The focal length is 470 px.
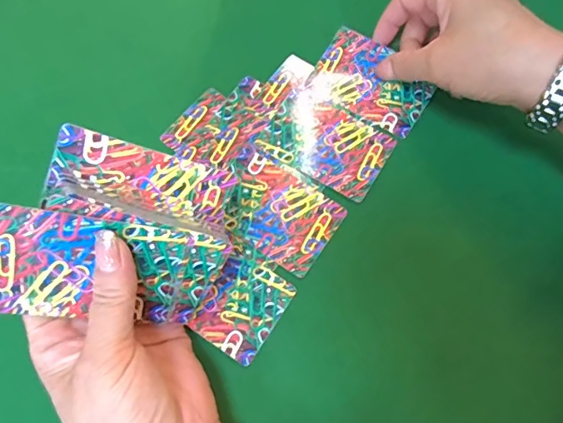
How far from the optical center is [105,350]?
208 millimetres

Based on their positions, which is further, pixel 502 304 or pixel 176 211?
pixel 502 304

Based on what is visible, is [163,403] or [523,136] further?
[523,136]

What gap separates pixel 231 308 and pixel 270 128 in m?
0.131

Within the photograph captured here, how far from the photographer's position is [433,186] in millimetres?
320

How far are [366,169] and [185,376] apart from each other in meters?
0.178

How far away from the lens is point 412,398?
27.4cm

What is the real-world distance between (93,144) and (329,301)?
0.550 ft

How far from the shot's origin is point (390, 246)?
0.310 meters

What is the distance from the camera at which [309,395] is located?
275 mm

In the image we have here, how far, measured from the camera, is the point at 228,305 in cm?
29.4

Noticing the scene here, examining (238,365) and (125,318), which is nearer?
(125,318)

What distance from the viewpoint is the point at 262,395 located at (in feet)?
0.901

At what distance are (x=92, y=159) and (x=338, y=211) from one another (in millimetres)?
162

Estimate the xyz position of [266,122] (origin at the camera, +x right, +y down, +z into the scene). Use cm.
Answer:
(-1.1, -6.5, 34.1)

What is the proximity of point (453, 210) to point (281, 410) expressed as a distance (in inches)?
6.67

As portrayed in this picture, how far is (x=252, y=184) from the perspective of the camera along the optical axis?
0.323 m

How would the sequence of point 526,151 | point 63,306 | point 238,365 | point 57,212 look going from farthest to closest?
1. point 526,151
2. point 238,365
3. point 63,306
4. point 57,212

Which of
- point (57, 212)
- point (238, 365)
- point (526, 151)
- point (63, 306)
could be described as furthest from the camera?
point (526, 151)

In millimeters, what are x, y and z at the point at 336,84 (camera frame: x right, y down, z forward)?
(41, -95, 351)

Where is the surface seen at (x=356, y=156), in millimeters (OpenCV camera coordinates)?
(52, -38, 328)

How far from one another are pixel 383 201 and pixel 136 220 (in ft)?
0.551

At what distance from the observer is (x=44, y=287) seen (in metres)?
0.227
